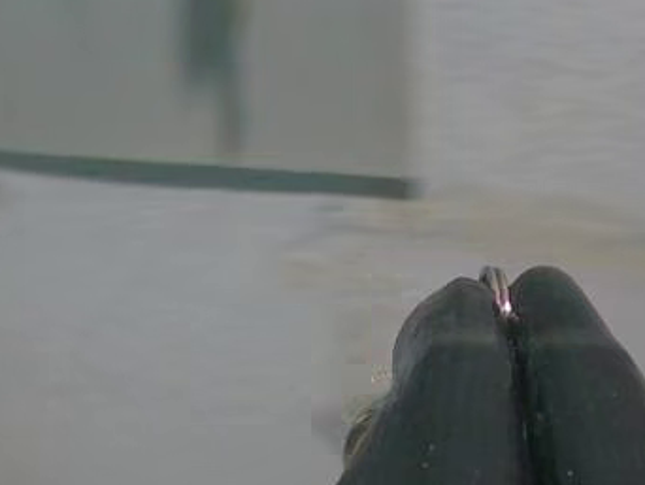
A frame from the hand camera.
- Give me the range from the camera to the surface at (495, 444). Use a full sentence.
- The camera's distance to the surface at (495, 444) comes out to 0.063 meters.
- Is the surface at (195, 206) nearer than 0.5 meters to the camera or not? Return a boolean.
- true
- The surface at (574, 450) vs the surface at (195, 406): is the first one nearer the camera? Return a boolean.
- true
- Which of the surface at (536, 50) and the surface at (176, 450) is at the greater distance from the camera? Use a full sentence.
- Out of the surface at (536, 50) and the surface at (176, 450), the one further from the camera is the surface at (176, 450).
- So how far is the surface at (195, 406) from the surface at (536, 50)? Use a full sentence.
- Taking depth into account, the surface at (195, 406) and the surface at (536, 50) are 0.239 meters apart.
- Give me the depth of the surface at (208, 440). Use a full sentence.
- The z-distance from the camera to the surface at (208, 440) is 0.401 meters.
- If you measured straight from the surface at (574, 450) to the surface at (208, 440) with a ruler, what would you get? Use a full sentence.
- The estimated distance from the surface at (208, 440) to the surface at (574, 450) is 0.357 meters.
